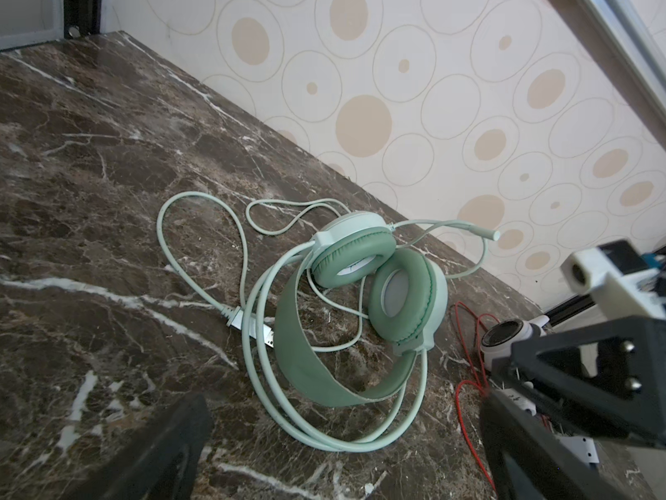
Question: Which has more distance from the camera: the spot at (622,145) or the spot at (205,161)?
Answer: The spot at (622,145)

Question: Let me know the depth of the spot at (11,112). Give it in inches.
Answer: 10.1 inches

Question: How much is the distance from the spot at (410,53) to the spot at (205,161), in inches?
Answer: 14.1 inches

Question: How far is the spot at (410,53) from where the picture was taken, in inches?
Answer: 17.7 inches

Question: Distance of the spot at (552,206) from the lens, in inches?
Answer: 24.1 inches

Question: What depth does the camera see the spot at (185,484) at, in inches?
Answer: 3.2 inches

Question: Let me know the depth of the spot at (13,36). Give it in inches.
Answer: 14.3 inches

